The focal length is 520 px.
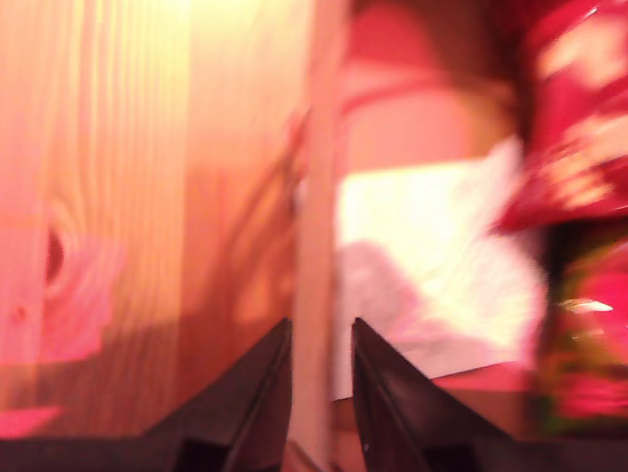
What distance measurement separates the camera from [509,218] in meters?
0.205

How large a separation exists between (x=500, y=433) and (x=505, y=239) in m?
0.135

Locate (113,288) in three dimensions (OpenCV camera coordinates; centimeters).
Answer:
(-6.7, 1.8, 17.4)

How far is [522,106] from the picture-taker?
217 millimetres

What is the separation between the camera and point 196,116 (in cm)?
18.8

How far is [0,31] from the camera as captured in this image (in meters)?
0.176

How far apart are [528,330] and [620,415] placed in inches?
1.61

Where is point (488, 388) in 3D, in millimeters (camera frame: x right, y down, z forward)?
(66, 57, 197)

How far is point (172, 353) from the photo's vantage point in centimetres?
17.6

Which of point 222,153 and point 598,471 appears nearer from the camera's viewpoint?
point 598,471

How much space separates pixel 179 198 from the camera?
0.183 m

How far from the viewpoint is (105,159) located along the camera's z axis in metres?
0.179

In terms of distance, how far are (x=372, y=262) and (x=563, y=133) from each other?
0.266 feet

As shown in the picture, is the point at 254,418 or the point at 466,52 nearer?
the point at 254,418

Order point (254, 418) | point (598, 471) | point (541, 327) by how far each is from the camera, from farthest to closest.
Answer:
point (541, 327)
point (254, 418)
point (598, 471)

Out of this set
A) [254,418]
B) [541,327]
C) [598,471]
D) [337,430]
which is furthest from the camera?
[541,327]

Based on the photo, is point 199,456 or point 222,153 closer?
point 199,456

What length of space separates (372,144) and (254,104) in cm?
4.8

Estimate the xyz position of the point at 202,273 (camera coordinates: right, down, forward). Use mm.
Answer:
(-39, 13, 181)

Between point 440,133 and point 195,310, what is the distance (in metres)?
0.116

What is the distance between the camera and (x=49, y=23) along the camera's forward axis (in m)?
0.180

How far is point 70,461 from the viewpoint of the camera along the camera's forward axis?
0.055 meters

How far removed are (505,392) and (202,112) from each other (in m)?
0.154
